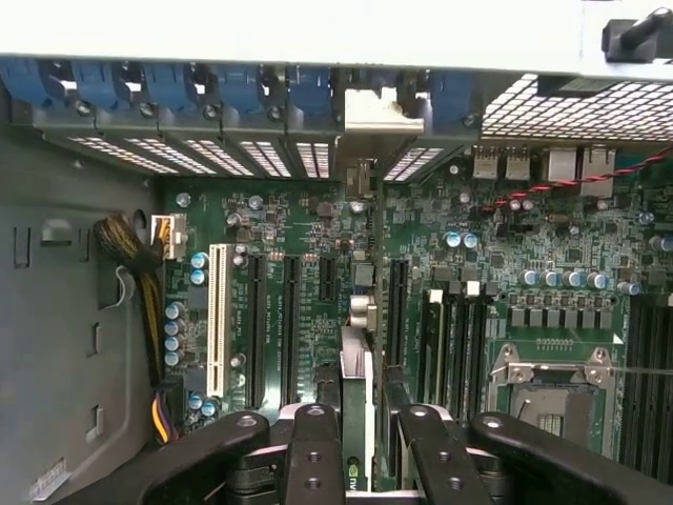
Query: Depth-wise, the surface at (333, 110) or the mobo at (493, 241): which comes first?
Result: surface at (333, 110)
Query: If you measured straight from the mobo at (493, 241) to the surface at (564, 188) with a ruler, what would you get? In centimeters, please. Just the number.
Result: 4.6
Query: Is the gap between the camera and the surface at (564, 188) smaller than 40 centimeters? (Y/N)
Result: Y
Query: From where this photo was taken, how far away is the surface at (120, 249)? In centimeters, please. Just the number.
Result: 17.2
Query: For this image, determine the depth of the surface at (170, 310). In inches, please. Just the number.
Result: 9.2
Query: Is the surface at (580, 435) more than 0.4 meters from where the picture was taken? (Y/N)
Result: N
